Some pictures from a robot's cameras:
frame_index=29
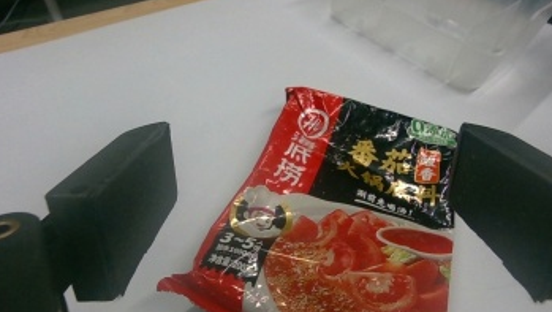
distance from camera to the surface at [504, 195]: 78 mm
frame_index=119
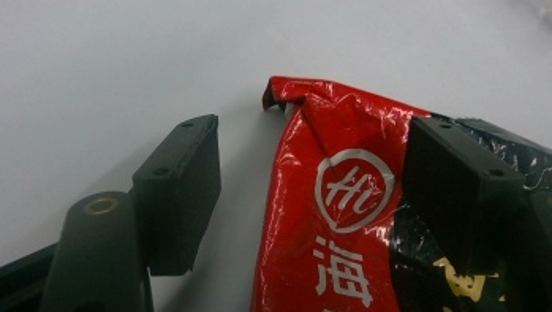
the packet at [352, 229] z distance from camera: 103 mm
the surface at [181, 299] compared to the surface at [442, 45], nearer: the surface at [181, 299]
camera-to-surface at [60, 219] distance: 104 mm
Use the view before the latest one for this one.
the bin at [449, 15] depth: 446 mm
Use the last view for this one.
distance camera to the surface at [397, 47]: 160 mm
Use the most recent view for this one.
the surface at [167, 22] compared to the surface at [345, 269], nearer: the surface at [345, 269]
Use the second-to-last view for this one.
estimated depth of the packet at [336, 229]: 216 mm
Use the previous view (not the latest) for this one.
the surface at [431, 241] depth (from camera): 212 mm
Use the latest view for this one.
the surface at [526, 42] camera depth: 186 mm
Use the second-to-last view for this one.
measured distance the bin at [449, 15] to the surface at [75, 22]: 473 mm
